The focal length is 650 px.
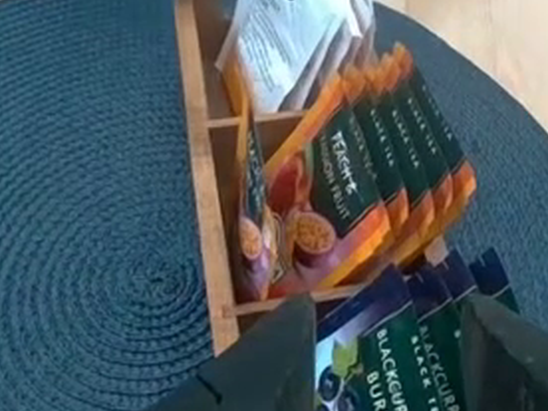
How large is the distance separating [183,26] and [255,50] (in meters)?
0.033

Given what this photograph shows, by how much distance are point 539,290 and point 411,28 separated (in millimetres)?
159

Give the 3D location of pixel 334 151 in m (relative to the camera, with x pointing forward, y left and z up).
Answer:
(0.215, -0.021, 0.018)

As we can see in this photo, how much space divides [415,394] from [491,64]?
0.726 feet

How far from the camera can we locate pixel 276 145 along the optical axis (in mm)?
244

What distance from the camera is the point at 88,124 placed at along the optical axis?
0.316 m

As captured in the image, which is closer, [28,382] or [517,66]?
[28,382]

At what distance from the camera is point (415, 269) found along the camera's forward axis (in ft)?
0.636

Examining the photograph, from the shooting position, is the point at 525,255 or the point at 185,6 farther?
the point at 185,6

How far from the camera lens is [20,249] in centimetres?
27.8

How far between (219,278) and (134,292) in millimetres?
69

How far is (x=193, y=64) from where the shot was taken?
266mm

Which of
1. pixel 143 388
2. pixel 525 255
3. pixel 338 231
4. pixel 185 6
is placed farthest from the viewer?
pixel 185 6

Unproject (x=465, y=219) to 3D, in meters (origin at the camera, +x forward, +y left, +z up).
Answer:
(0.274, -0.084, -0.006)

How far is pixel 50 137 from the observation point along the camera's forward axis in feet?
1.024

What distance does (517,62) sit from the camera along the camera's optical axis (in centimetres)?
32.9

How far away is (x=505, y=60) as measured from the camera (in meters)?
0.330

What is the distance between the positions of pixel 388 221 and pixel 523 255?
10.0 cm

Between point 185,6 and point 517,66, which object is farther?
point 517,66

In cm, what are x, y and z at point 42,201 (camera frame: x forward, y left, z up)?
(29.1, 10.0, 0.1)

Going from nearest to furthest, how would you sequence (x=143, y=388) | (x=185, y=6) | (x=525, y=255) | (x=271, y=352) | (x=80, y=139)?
(x=271, y=352), (x=143, y=388), (x=525, y=255), (x=185, y=6), (x=80, y=139)

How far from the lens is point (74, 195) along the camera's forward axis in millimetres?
292
